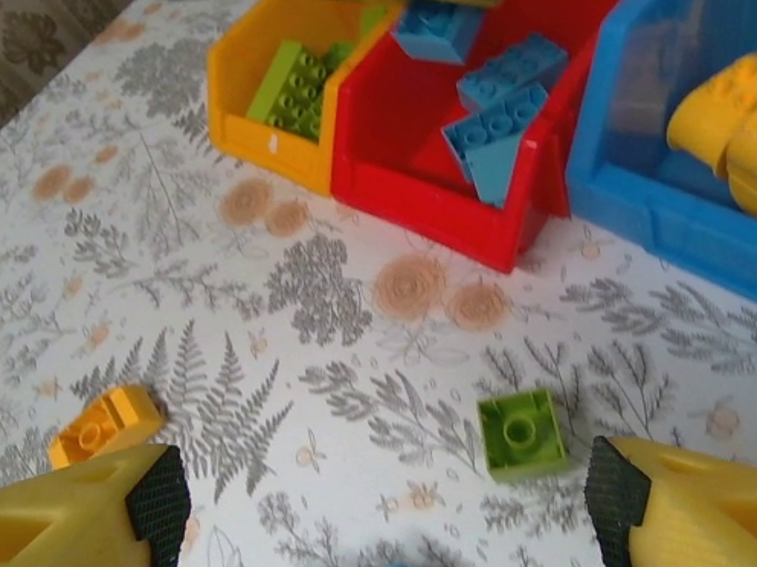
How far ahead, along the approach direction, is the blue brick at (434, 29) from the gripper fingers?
Looks like 0.213 meters.
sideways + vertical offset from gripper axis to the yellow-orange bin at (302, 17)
Move 0.053 meters to the left and 0.038 meters up.
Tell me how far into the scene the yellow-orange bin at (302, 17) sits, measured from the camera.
0.423 meters, roughly.
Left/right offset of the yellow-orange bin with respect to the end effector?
0.053 meters to the left or so.
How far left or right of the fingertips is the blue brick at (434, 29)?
0.025 meters to the right.
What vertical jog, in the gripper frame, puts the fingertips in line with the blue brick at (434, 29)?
0.045 meters up.
